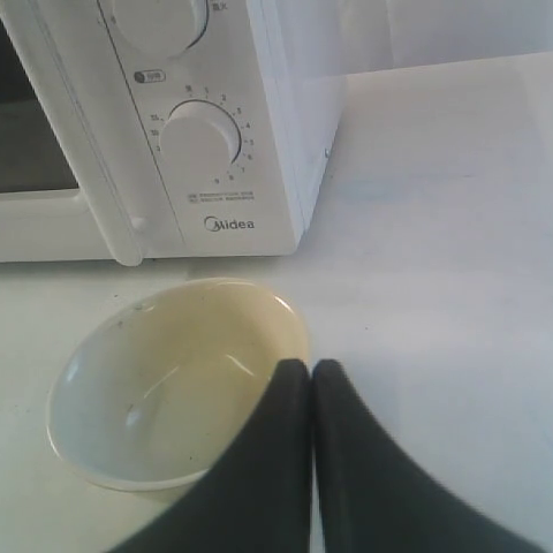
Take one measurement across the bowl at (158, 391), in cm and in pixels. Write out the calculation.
Physical span ≈ 12.7 cm
Edges: (81, 475), (257, 284)
Span in pixels = √((257 - 81)² + (475 - 284)²) = 260 px
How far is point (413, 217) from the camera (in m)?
0.44
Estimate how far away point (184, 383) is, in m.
0.34
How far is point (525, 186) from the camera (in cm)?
45.6
